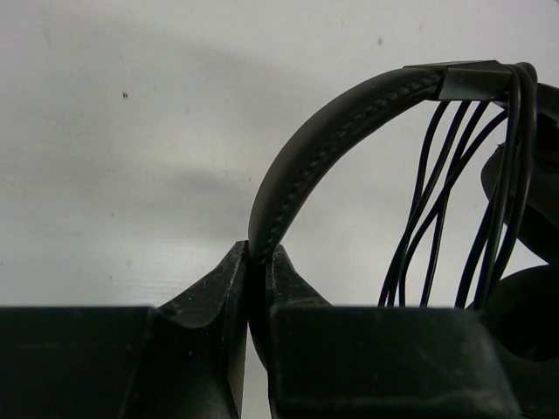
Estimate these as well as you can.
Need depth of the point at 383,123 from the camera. 104 mm
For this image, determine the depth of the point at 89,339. 33 mm
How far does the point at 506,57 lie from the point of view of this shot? 510 mm
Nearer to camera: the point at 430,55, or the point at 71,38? the point at 71,38
